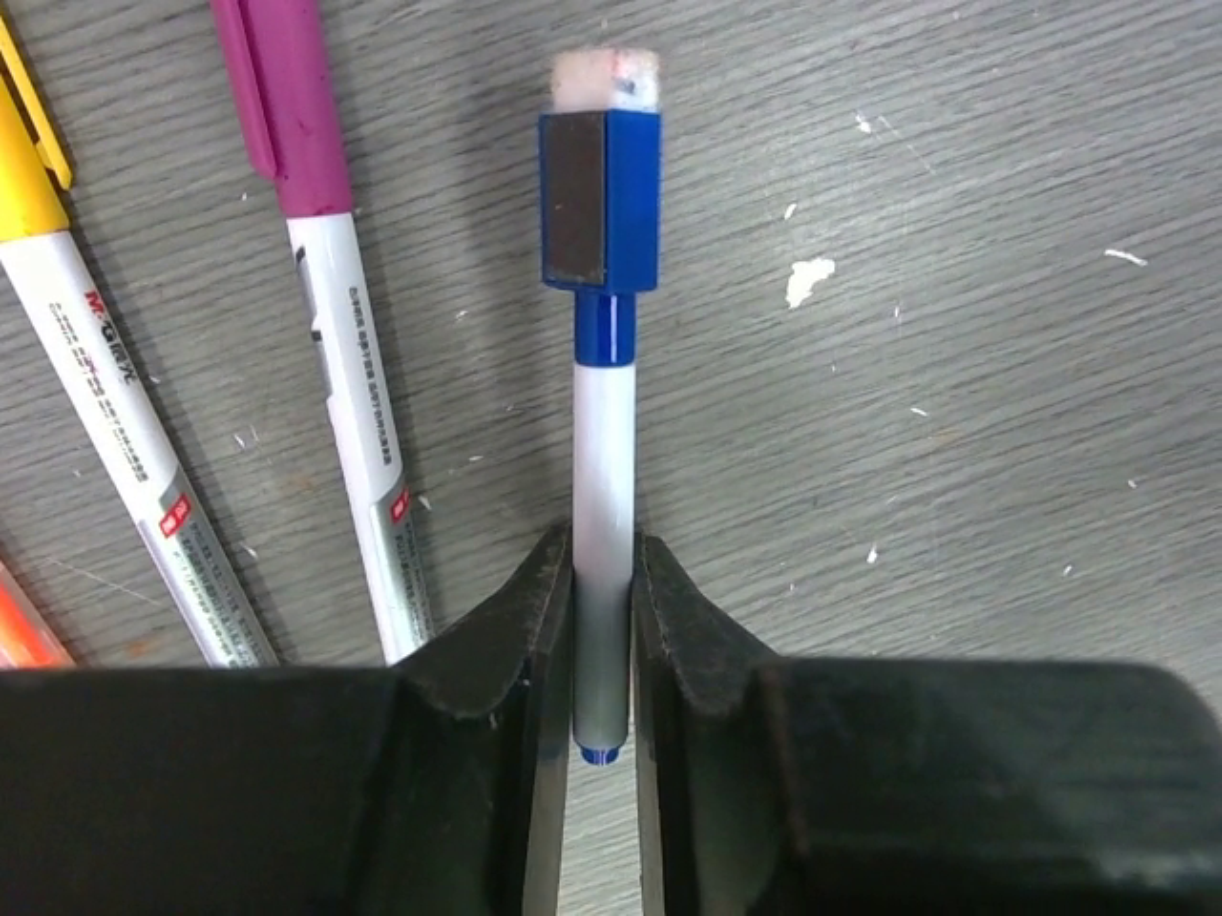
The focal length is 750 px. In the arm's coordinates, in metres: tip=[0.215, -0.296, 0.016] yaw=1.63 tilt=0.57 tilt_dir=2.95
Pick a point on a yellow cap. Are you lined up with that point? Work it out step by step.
Yellow cap: pixel (31, 210)
Where the gripper would land: (600, 545)
Gap right in the picture ≈ -0.085 m
Gap up in the picture ≈ 0.063 m
Picture right, in the arm's axes = (cos(yaw), sin(yaw)) = (cos(1.63), sin(1.63)) = (-0.059, 0.998)
Picture up, in the arm's axes = (-sin(yaw), cos(yaw)) = (-0.998, -0.059)
Move = gap right * picture right + gap up * picture up = -0.085 * (-0.059, 0.998) + 0.063 * (-0.998, -0.059) = (-0.058, -0.089) m
Target = tip + move = (0.215, -0.296) + (-0.058, -0.089) = (0.157, -0.385) m
Length of the move = sqrt((-0.058)^2 + (-0.089)^2) = 0.106 m
Lined up (within 0.02 m)? 0.106 >= 0.02, so no
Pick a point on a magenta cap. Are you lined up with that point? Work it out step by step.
Magenta cap: pixel (273, 46)
Where the gripper would land: (600, 545)
Gap right in the picture ≈ -0.048 m
Gap up in the picture ≈ 0.085 m
Picture right, in the arm's axes = (cos(yaw), sin(yaw)) = (cos(1.63), sin(1.63)) = (-0.059, 0.998)
Picture up, in the arm's axes = (-sin(yaw), cos(yaw)) = (-0.998, -0.059)
Move = gap right * picture right + gap up * picture up = -0.048 * (-0.059, 0.998) + 0.085 * (-0.998, -0.059) = (-0.082, -0.053) m
Target = tip + move = (0.215, -0.296) + (-0.082, -0.053) = (0.133, -0.349) m
Length of the move = sqrt((-0.082)^2 + (-0.053)^2) = 0.098 m
Lined up (within 0.02 m)? 0.098 >= 0.02, so no
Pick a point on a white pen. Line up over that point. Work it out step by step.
White pen: pixel (58, 291)
Where the gripper would land: (600, 545)
Gap right in the picture ≈ -0.085 m
Gap up in the picture ≈ 0.051 m
Picture right, in the arm's axes = (cos(yaw), sin(yaw)) = (cos(1.63), sin(1.63)) = (-0.059, 0.998)
Picture up, in the arm's axes = (-sin(yaw), cos(yaw)) = (-0.998, -0.059)
Move = gap right * picture right + gap up * picture up = -0.085 * (-0.059, 0.998) + 0.051 * (-0.998, -0.059) = (-0.046, -0.088) m
Target = tip + move = (0.215, -0.296) + (-0.046, -0.088) = (0.169, -0.384) m
Length of the move = sqrt((-0.046)^2 + (-0.088)^2) = 0.099 m
Already lined up (within 0.02 m)? 0.099 >= 0.02, so no
